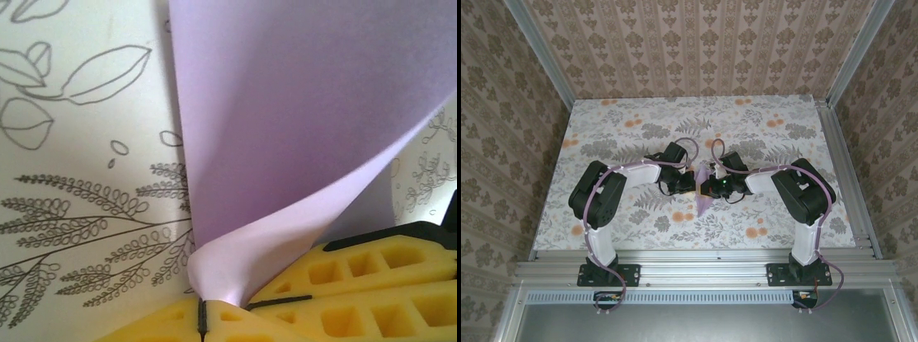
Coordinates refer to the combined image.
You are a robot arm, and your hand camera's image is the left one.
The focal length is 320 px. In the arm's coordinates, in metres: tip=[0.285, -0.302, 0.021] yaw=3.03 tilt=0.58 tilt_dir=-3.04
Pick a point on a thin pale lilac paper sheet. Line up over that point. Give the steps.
Thin pale lilac paper sheet: pixel (292, 123)
Going straight down, the gripper lands at: (191, 304)
Gap right in the picture ≈ 0.025 m
Gap up in the picture ≈ 0.053 m
Picture right, in the arm's axes = (cos(yaw), sin(yaw)) = (cos(3.03), sin(3.03)) = (-0.994, 0.111)
Picture up, in the arm's axes = (-sin(yaw), cos(yaw)) = (-0.111, -0.994)
Move = gap right × picture right + gap up × picture up = 0.025 × (-0.994, 0.111) + 0.053 × (-0.111, -0.994) = (-0.031, -0.050) m
New position = tip + move = (0.285, -0.302) + (-0.031, -0.050) = (0.254, -0.352) m
Distance to move = √((-0.031)² + (-0.050)²) = 0.059 m
Already lined up (within 0.02 m)? 0.059 ≥ 0.02, so no
